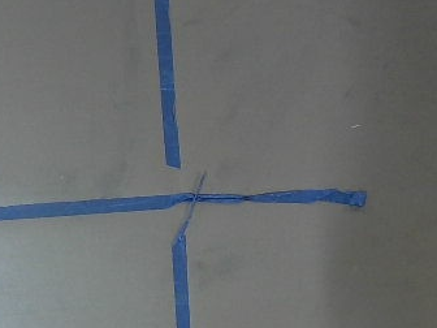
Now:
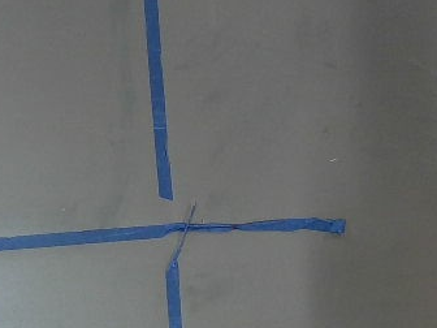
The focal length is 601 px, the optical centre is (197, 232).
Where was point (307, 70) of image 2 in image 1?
[329, 27]
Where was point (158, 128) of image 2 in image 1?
[165, 89]
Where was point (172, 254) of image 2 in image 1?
[179, 226]
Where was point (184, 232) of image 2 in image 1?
[192, 203]
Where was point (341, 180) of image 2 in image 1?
[363, 148]
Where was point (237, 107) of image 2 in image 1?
[251, 67]
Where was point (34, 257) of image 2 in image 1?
[31, 227]
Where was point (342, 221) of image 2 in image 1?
[363, 193]
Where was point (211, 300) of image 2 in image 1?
[220, 276]
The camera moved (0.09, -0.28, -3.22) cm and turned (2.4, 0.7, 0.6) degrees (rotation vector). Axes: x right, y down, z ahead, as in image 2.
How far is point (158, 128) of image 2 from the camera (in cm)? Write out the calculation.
Same point in image 1: (165, 89)
Lens distortion: small
Without the rotation = (165, 89) rotated by (-2.4, -0.7, -0.6) degrees = (157, 116)
Shift in y = 116 - 128 = -12 px
Pixels from centre = 116 - 232 = -116 px
Depth = (focal length * move down - pixels from centre * move ahead) / shift = (601 * (-0.28) - (-116) * (-3.22)) / (-12) = (-168.28 - 373.52) / (-12) = -541.8 / (-12) = 45.1 cm
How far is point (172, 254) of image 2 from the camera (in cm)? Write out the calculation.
Same point in image 1: (179, 226)
Lens distortion: small
Without the rotation = (179, 226) rotated by (-2.4, -0.7, -0.6) degrees = (172, 251)
Shift in y = 251 - 254 = -3 px, too small to triangulate
Estimated depth: about 46.0 cm
